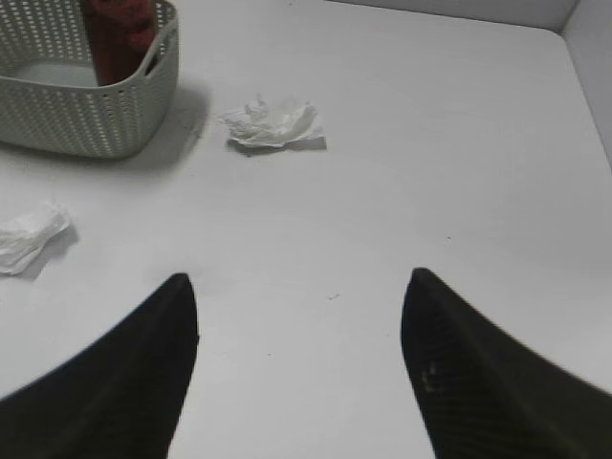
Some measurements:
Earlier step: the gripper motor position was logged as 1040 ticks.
Query: Need depth of the basket @ x=97, y=109 from the camera. Measure in centimeters.
Result: 36.6 cm
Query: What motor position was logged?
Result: The logged motor position was 1040 ticks.
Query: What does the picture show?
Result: A white tabletop with a grey basket holding a dark red object, two crumpled white tissues, and two dark gripper fingers in the foreground.
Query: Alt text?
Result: Basket and crumpled tissues on white table
Query: How far is the spot at x=189, y=331 from me, looking through this camera, in centimeters?
Result: 11.1 cm
Query: For this image, determine the depth of the spot at x=116, y=86. Measure in centimeters.
Result: 36.1 cm
Query: The spot at x=384, y=54 is how far from the camera, in centimeters?
Result: 56.4 cm
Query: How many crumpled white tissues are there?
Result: Two
